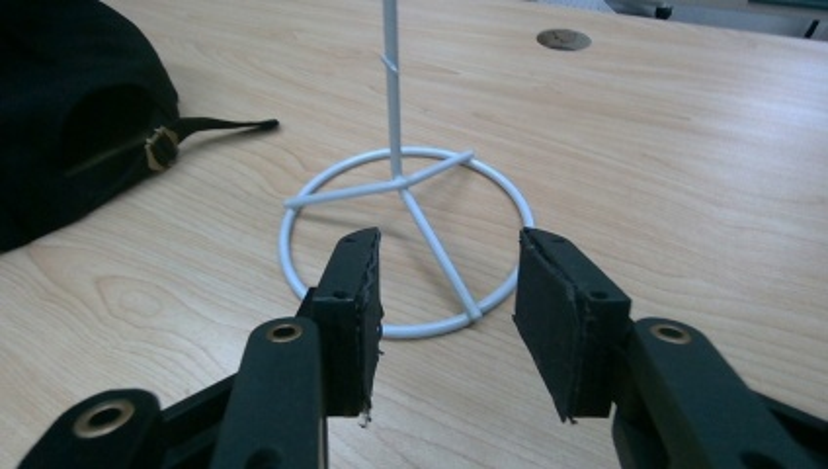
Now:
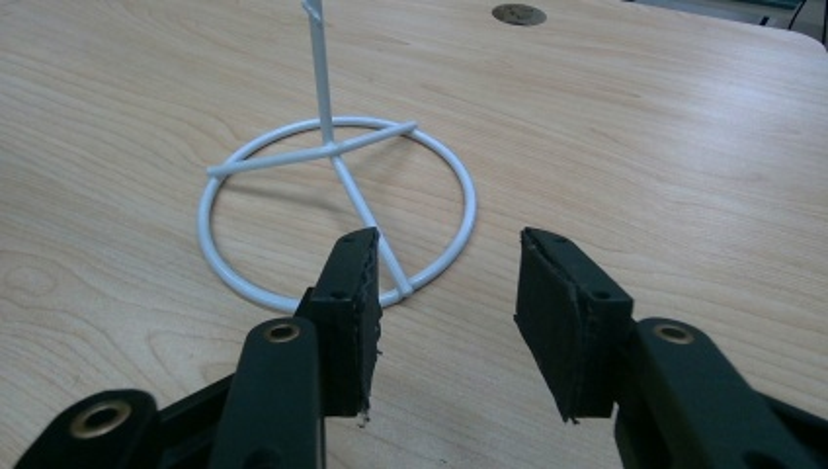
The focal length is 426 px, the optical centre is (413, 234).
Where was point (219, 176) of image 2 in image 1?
[295, 207]
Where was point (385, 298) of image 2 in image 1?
[456, 321]
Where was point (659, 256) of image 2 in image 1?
[718, 282]
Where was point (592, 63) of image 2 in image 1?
[640, 86]
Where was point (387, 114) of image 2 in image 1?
[443, 143]
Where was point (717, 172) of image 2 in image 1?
[775, 196]
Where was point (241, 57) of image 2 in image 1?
[303, 91]
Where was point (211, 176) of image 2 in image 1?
[288, 208]
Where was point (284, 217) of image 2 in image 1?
hidden
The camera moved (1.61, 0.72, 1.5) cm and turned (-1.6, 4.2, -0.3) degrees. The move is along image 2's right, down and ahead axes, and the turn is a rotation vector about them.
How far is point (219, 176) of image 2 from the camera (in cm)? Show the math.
In image 1: (295, 207)
Lens distortion: small
Without the rotation = (295, 207) rotated by (1.6, -4.2, 0.3) degrees = (260, 194)
Disparity in x = 260 - 219 = 41 px
Pixels from centre = 260 - 413 = -153 px
Depth = (focal length * move right - pixels from centre * move ahead) / disparity = (426 * 1.61 - (-153) * 1.5) / 41 = (685.86 - (-229.5)) / 41 = 915.36 / 41 = 22.3 cm
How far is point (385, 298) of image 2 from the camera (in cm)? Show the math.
In image 1: (456, 321)
Lens distortion: small
Without the rotation = (456, 321) rotated by (1.6, -4.2, 0.3) degrees = (424, 308)
Disparity in x = 424 - 385 = 39 px
Pixels from centre = 424 - 413 = 11 px
Depth = (focal length * move right - pixels from centre * move ahead) / disparity = (426 * 1.61 - 11 * 1.5) / 39 = (685.86 - 16.5) / 39 = 669.36 / 39 = 17.2 cm
